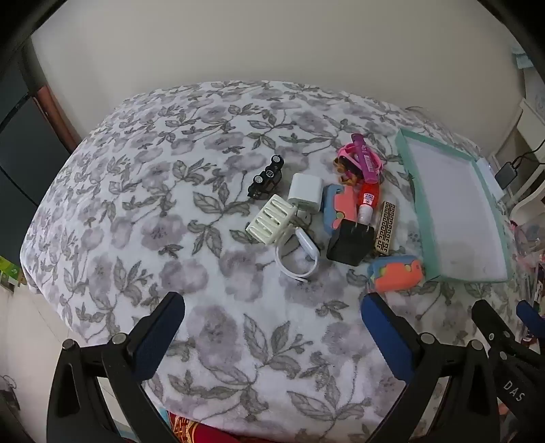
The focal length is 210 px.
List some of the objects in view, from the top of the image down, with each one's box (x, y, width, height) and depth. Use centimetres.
1. purple tube: [351, 134, 27, 50]; 24.6 cm
2. black toy car: [248, 155, 36, 44]; 26.1 cm
3. red glue bottle: [357, 182, 22, 43]; 25.8 cm
4. orange and blue toy: [323, 184, 34, 51]; 25.5 cm
5. white power strip: [246, 194, 50, 51]; 21.9 cm
6. orange and blue toy: [368, 255, 56, 38]; 20.9 cm

